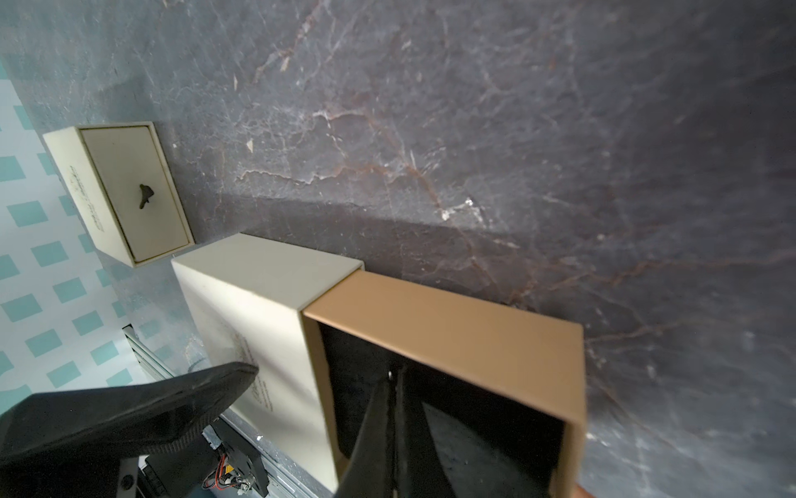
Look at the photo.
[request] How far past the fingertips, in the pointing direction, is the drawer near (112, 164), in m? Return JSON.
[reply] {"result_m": 0.097}
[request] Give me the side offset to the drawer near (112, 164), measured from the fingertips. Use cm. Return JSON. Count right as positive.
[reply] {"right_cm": -16.2}
